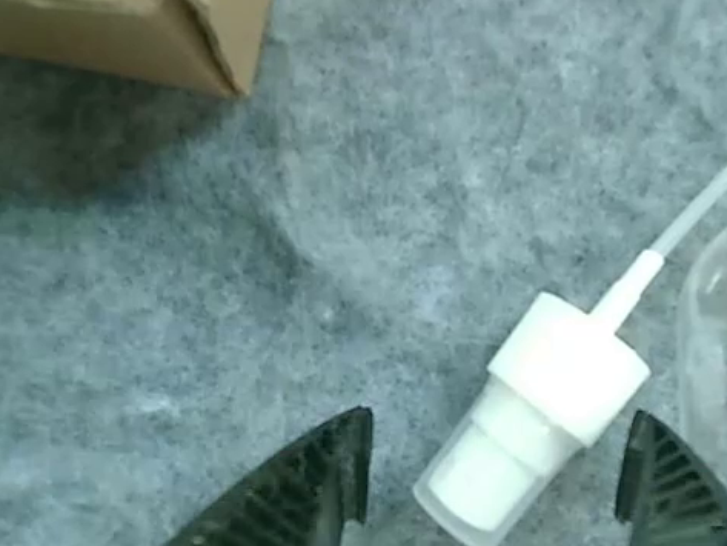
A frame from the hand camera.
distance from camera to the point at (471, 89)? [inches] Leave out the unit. 5
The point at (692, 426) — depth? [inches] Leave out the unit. 5
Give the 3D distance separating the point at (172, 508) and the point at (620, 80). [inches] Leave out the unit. 4
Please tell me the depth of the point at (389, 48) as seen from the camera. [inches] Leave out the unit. 5
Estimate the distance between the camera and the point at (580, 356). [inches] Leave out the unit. 4
